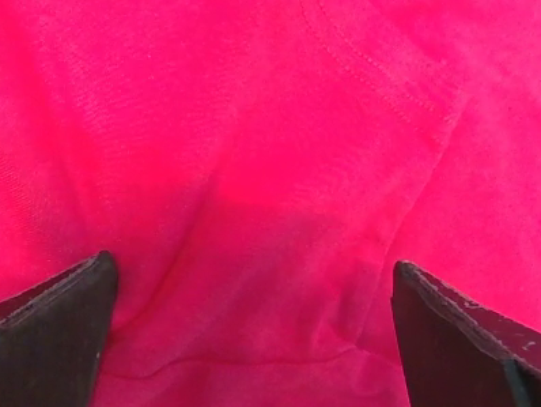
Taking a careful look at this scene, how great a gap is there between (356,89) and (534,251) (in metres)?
0.090

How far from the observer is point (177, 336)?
0.497 ft

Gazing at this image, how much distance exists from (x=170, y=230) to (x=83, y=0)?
68 millimetres

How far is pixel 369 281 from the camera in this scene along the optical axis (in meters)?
0.170

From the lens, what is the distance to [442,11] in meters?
0.181

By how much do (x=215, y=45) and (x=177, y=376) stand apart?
98 mm

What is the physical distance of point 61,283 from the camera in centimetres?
12.1

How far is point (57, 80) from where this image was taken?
0.143 metres

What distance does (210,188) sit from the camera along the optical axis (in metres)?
0.154

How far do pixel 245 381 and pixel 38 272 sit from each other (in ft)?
0.226

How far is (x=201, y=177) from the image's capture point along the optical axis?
0.153 m

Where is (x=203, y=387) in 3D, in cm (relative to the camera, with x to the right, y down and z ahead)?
(-2.0, 5.6, 16.0)

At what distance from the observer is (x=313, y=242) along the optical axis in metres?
0.159

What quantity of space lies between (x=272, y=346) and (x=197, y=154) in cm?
6.2

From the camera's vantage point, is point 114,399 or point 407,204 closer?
point 114,399

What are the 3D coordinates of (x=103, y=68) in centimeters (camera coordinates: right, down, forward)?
(-4.6, -3.7, 14.6)

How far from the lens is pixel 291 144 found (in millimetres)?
160

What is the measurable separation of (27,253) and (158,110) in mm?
52

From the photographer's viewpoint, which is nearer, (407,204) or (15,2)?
(15,2)

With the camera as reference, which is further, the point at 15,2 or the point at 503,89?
the point at 503,89

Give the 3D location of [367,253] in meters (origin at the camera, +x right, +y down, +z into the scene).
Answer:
(0.031, 0.016, 0.170)
